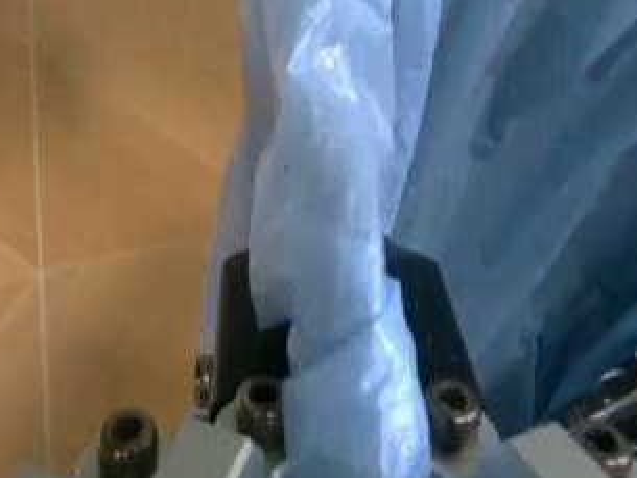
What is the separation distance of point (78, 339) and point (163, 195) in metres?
0.119

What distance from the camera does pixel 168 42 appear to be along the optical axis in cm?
63.7

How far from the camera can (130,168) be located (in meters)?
0.569

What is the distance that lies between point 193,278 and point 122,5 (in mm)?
250

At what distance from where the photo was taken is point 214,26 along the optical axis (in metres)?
0.654

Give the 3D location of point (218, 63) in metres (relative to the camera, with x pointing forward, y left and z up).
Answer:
(0.633, 0.096, 0.125)

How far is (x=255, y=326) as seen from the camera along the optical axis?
0.107 meters

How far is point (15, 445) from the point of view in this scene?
0.455 metres

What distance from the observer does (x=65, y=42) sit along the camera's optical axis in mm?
621

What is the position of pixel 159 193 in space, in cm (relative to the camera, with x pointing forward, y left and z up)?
(56.1, 13.5, 2.9)

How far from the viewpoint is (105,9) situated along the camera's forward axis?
0.646 meters

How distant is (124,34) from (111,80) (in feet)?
0.155

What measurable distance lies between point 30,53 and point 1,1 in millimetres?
64

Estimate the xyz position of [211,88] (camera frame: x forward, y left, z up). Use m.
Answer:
(0.620, 0.100, 0.105)

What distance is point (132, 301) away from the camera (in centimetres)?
51.5

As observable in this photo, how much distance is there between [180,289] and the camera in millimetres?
526

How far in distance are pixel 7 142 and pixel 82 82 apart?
0.264ft
